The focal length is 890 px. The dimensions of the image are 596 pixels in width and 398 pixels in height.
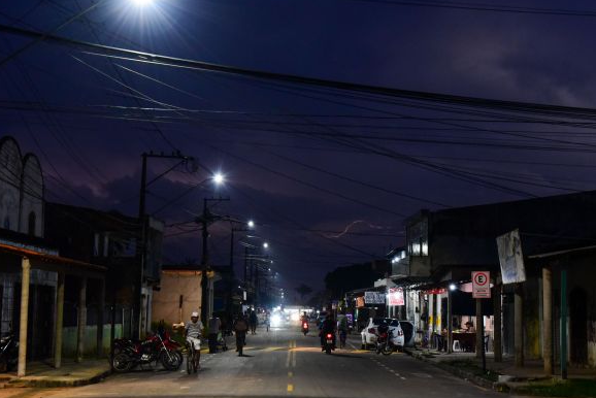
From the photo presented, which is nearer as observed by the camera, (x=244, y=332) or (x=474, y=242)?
(x=244, y=332)

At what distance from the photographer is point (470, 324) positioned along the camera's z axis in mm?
50314

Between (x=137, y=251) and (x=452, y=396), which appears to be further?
(x=137, y=251)

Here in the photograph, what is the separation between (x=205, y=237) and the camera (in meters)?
58.3

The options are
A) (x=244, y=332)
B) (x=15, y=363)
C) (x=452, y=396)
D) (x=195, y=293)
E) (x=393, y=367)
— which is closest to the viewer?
(x=452, y=396)

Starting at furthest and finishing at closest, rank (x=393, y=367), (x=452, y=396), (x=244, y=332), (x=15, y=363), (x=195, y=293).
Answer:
(x=195, y=293)
(x=244, y=332)
(x=393, y=367)
(x=15, y=363)
(x=452, y=396)

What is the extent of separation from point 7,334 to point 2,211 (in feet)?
34.1

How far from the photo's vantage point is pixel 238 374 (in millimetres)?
27346

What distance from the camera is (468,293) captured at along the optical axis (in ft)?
167

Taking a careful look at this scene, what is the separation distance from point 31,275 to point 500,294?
63.0ft

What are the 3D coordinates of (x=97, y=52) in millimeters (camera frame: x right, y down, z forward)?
(-3749, -2747, 16559)

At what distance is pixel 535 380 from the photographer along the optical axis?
25.9 metres

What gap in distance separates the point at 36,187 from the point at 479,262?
3103 cm

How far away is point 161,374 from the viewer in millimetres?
27912

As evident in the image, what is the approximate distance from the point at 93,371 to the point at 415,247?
4000 centimetres

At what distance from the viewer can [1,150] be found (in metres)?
36.4

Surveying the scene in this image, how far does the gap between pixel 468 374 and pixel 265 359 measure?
9.73 m

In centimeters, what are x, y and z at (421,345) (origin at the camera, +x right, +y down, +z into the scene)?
(739, 881, 5330)

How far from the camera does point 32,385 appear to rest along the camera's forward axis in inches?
937

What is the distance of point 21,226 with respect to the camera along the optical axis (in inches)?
1545

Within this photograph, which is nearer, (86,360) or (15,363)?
(15,363)

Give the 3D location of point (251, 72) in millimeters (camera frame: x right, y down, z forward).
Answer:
(-833, -2243, 15719)

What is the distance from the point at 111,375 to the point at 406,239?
4357cm
